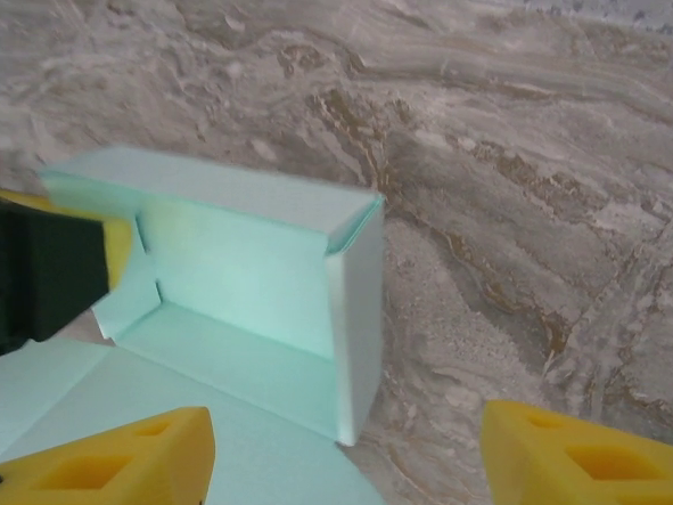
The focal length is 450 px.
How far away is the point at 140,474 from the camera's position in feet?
0.21

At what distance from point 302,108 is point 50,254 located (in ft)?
0.98

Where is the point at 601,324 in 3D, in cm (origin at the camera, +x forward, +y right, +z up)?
(33.0, 20.0, -5.4)

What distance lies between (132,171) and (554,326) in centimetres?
30.2

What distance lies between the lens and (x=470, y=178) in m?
0.39

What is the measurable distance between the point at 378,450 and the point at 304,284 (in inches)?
6.19

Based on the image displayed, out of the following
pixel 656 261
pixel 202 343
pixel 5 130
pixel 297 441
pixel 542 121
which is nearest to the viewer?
pixel 297 441

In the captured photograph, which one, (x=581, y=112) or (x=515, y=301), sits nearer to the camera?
(x=515, y=301)

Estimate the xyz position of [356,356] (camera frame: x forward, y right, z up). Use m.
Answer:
(0.182, 0.008, -0.042)

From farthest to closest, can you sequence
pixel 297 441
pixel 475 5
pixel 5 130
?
1. pixel 475 5
2. pixel 5 130
3. pixel 297 441

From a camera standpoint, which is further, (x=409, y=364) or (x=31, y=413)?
(x=409, y=364)

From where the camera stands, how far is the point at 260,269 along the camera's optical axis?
8.72 inches

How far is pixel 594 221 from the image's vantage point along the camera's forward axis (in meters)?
0.37

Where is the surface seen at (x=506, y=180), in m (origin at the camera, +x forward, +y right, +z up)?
(0.388, 0.149, 0.063)

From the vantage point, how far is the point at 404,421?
0.31 meters

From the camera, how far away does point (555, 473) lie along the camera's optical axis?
63 mm

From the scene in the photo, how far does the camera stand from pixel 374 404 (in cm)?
31.7

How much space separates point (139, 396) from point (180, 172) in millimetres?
117

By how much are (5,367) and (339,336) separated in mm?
192

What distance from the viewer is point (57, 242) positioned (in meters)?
0.19

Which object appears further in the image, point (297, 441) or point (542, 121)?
point (542, 121)

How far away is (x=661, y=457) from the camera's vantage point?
0.07 metres

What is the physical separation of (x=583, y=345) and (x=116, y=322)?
0.32 m
